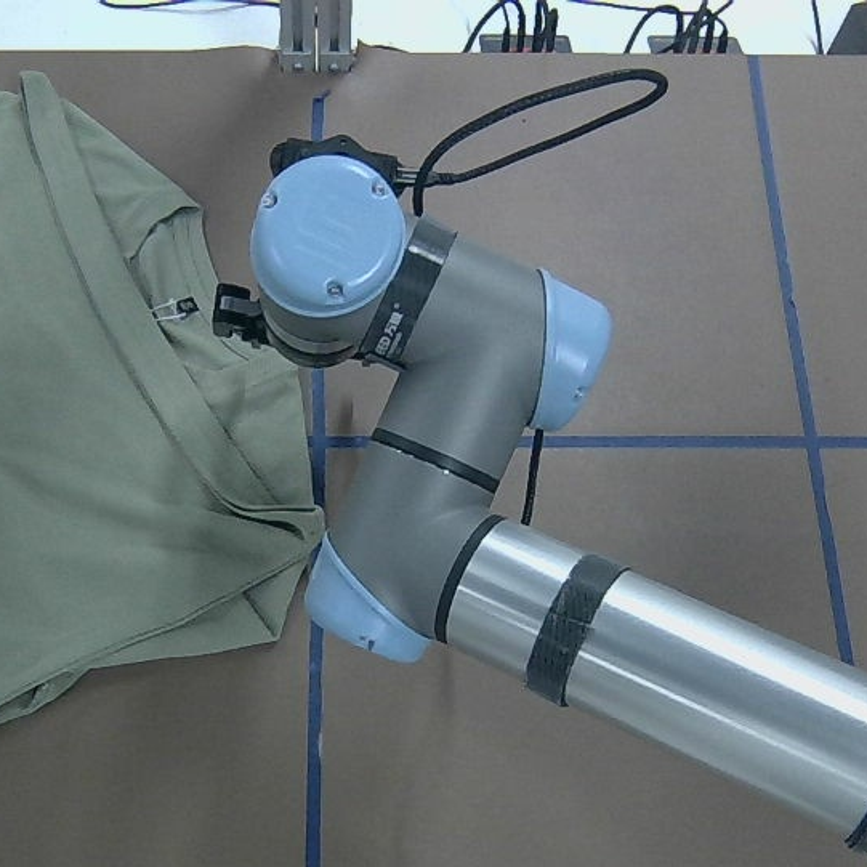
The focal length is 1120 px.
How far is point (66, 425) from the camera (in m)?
0.893
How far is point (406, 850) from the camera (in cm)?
78.7
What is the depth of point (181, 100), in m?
1.024
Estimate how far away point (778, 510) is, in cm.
88.6
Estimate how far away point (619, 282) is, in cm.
95.6
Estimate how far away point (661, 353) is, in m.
0.934
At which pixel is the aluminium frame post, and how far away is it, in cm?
(314, 36), 99.1 cm
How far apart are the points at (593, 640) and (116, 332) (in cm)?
54.0
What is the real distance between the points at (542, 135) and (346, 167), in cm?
54.5
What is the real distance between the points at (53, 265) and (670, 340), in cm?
52.3
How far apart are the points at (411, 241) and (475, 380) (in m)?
0.078
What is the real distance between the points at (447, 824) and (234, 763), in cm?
15.8
